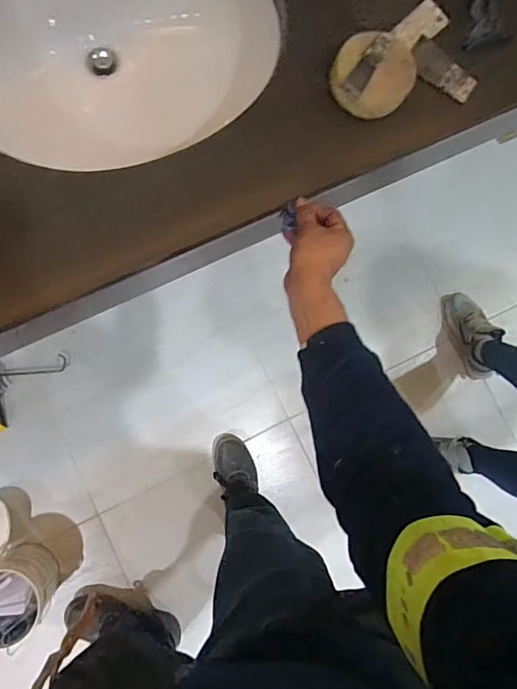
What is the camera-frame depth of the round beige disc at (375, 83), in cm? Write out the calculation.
Edges: (373, 30), (373, 120)
True size across the view ≈ 11.4 cm
Size in the image = 120 - 30 = 90 px
Focal length ≈ 460 px
Depth = focal length × true size / size in the image = 460 × 11.4 / 90 = 58.3 cm
